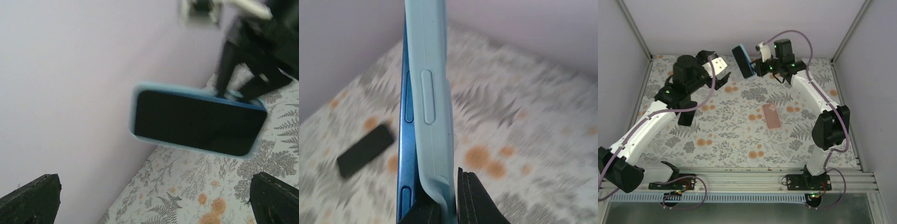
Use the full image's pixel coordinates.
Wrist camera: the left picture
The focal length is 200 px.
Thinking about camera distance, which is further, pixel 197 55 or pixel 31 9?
pixel 197 55

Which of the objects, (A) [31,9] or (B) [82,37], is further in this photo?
(B) [82,37]

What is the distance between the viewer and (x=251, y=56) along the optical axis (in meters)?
0.180

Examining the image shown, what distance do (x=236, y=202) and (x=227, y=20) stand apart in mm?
579

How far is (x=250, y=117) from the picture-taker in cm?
21.4

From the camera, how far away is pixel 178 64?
61.3 cm

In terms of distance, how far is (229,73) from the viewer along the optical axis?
0.197 metres

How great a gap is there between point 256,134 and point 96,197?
1.569ft

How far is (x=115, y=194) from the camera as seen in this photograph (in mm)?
596

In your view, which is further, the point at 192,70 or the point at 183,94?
the point at 192,70

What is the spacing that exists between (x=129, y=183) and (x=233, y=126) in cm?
44.8

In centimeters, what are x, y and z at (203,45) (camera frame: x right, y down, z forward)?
(17.7, -21.8, 65.5)

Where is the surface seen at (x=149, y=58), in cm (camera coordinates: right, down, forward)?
(0.1, -14.6, 54.7)

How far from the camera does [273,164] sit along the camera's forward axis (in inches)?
16.27

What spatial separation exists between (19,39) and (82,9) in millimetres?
138

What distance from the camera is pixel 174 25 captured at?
0.567 meters

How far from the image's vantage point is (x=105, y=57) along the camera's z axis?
1.559 feet

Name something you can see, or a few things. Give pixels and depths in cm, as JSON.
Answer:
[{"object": "phone", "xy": [195, 121], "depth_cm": 22.9}]
